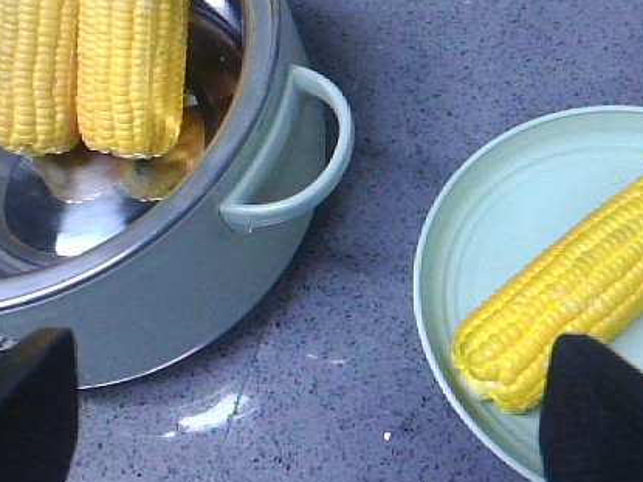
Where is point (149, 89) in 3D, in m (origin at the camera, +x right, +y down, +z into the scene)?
(-0.080, -0.071, 0.355)

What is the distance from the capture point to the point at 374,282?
0.410m

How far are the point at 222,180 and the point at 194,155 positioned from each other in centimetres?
11.7

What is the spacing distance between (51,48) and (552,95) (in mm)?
271

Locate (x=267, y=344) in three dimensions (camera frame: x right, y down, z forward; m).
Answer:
(-0.028, 0.054, 0.406)

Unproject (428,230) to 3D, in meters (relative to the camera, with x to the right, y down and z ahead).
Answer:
(0.054, -0.005, 0.387)

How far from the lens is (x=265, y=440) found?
387 mm

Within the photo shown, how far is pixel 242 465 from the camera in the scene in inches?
15.14

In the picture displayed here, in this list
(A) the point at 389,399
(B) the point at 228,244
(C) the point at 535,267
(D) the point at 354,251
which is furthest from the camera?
(D) the point at 354,251

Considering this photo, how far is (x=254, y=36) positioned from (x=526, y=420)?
8.31 inches

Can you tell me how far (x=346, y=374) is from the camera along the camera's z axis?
0.394 meters

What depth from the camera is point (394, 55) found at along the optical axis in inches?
18.37

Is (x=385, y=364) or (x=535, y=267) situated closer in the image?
(x=535, y=267)

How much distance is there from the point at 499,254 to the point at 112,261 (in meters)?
0.201

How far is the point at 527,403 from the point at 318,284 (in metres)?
0.126

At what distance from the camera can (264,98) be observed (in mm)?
308

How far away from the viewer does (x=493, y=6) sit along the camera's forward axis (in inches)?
18.51

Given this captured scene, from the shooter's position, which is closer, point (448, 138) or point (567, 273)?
point (567, 273)

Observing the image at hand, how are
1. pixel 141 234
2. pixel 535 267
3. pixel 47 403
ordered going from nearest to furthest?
pixel 47 403, pixel 141 234, pixel 535 267

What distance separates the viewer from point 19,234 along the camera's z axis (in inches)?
16.14

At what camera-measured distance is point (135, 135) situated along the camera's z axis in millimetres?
362

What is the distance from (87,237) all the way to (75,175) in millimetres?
35
